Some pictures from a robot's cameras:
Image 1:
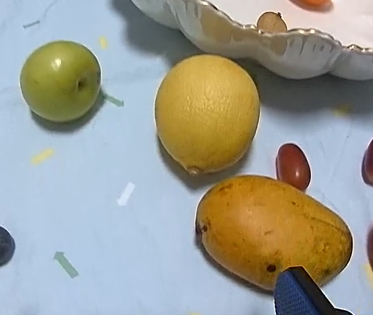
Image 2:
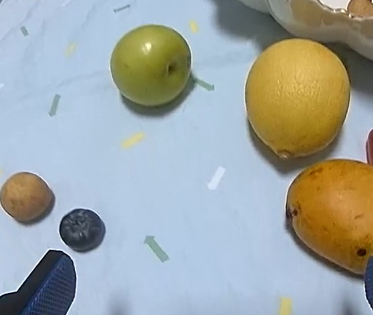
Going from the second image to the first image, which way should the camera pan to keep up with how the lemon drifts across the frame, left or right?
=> Left
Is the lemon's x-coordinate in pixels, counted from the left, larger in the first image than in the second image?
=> No
